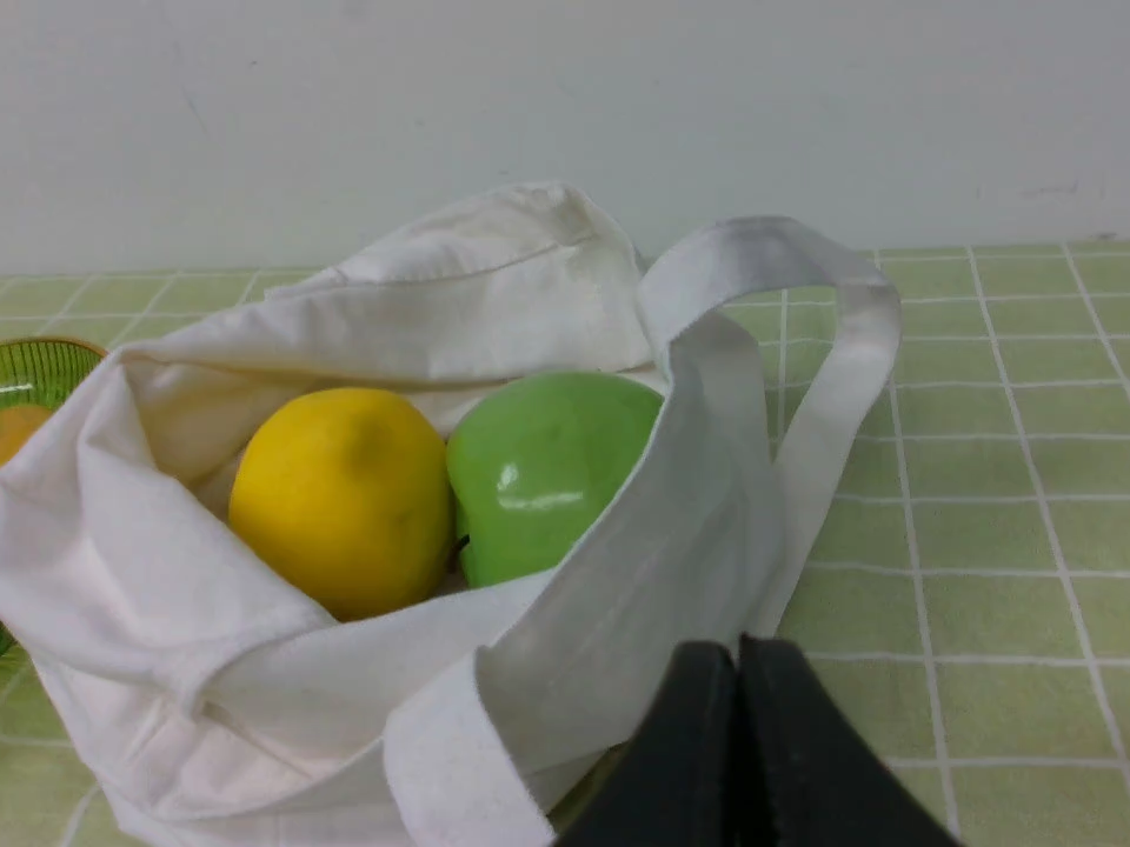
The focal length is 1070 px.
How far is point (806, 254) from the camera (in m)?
0.306
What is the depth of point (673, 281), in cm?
29.1
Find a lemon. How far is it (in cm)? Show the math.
Pixel: (340, 504)
Opposite edges: (266, 421), (443, 574)
Size in the image = √((443 - 266)² + (574 - 421)²) = 234 px
True size ≈ 6.7 cm
Distance from the camera = focal length · true size / size in the image = 1070 · 6.7 / 234 = 30.6 cm
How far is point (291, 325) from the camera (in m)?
0.340
